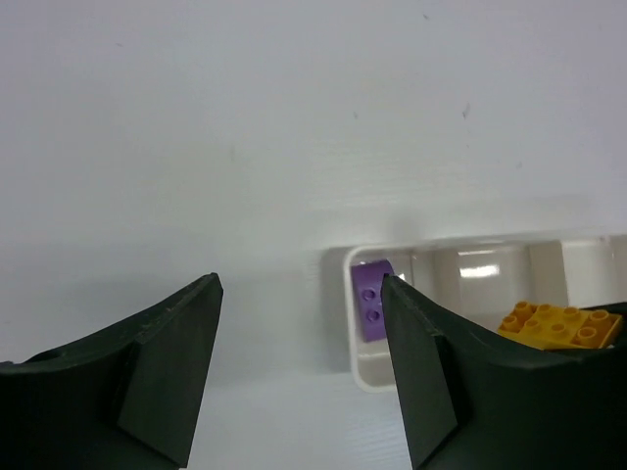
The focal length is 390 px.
With x counting up from the image's left edge, would assigning the purple brick seen at x=368, y=274's x to the yellow-orange brick seen at x=543, y=327 by mistake give an x that is too small or too large?
too small

If a text caption were centered exactly between the purple brick seen at x=368, y=274 and the yellow-orange brick seen at x=543, y=327, on which side of the caption would the purple brick seen at x=368, y=274 be: left or right?
left

